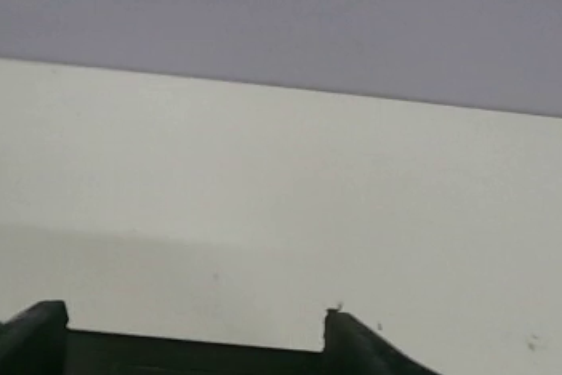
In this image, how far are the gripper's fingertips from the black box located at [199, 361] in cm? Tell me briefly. From the end effector fingertips to the black box located at [199, 361] it is 5.3 cm.
